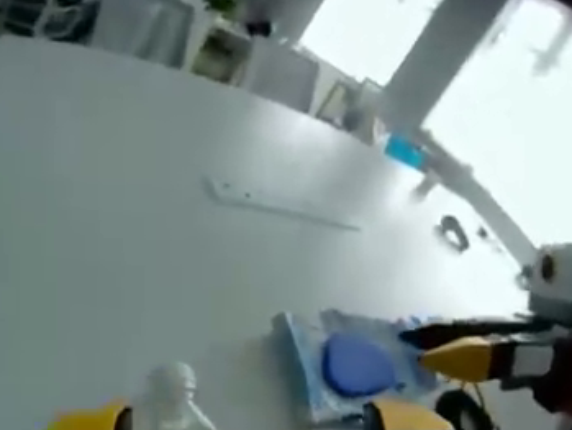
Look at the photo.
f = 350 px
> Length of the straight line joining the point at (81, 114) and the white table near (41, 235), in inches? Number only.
10.9
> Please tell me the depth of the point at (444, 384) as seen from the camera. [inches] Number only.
16.3
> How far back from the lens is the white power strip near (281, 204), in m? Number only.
0.542
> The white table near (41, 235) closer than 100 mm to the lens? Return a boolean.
false
